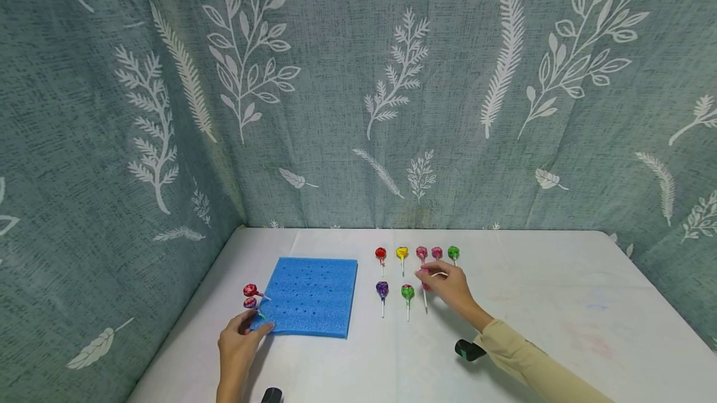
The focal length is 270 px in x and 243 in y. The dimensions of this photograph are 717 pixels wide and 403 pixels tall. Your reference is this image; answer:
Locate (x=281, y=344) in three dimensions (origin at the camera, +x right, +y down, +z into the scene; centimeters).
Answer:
(-16.3, 30.0, 51.5)

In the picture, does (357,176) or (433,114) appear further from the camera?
(357,176)

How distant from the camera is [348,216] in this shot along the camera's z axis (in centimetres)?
74.1

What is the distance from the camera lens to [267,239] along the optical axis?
2.413 feet

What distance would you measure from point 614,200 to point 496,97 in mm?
420

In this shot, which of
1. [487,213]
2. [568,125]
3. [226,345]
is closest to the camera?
[226,345]

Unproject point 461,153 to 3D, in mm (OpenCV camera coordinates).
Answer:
(216, -121, 621)

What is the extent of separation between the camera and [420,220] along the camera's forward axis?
0.732m

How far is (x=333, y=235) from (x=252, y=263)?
21.3 cm

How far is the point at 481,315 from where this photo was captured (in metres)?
0.451

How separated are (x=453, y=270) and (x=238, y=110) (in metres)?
0.569

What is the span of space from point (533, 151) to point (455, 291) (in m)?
0.395

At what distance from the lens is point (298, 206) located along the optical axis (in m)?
0.734

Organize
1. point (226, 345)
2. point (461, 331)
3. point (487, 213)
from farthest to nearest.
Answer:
point (487, 213) > point (461, 331) > point (226, 345)

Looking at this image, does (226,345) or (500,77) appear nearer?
(226,345)

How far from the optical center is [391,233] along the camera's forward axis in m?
0.708

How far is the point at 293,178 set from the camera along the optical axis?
676mm

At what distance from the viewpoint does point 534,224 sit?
0.713 metres

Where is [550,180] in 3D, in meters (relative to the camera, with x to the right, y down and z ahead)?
(0.433, -0.056, 0.643)

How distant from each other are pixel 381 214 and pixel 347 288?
0.234 meters

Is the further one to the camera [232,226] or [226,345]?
[232,226]

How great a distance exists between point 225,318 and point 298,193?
1.123 ft

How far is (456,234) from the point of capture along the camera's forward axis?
701 mm
